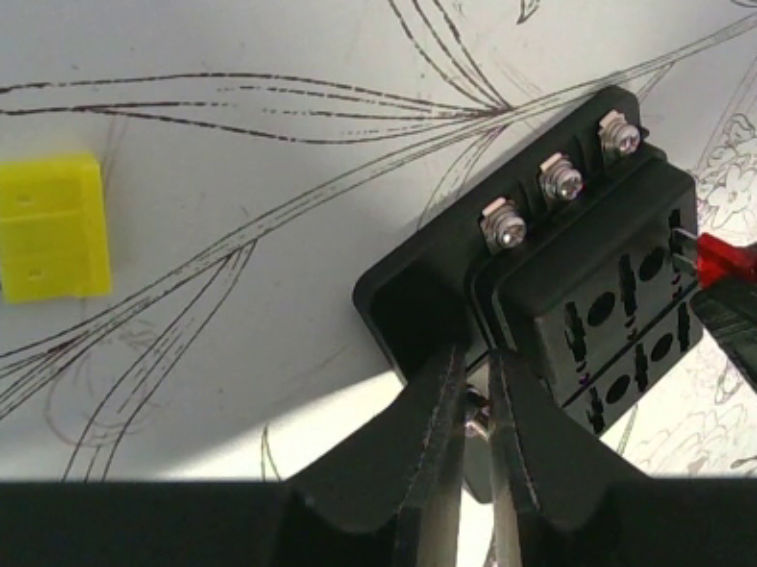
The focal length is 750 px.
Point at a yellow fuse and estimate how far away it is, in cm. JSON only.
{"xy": [45, 212], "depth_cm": 9.1}
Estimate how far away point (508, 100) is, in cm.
13.7
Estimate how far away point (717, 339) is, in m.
0.15
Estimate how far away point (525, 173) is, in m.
0.14
